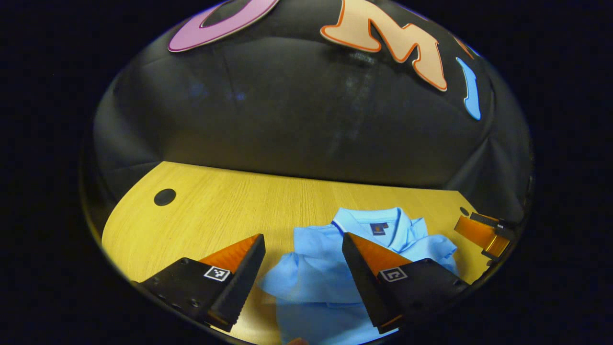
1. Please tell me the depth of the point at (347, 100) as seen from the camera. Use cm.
22.5 centimeters
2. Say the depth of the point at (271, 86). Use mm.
203 millimeters
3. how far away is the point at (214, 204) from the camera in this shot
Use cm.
22.3 centimeters
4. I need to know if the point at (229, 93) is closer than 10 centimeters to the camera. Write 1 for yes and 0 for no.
0
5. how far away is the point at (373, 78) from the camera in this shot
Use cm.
19.5 centimeters
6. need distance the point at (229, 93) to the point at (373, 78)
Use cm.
24.8 centimeters
